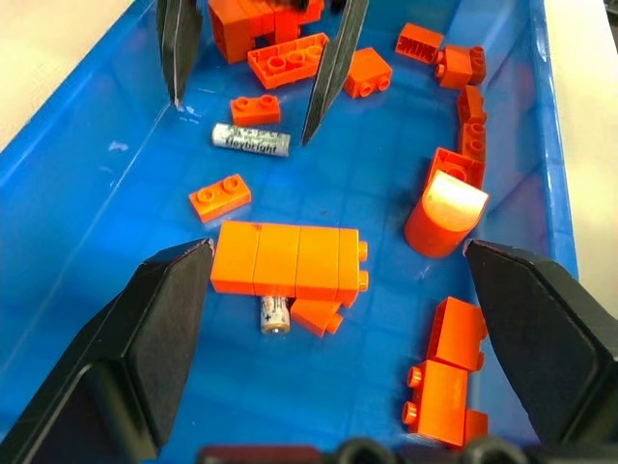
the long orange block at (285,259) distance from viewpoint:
167 mm
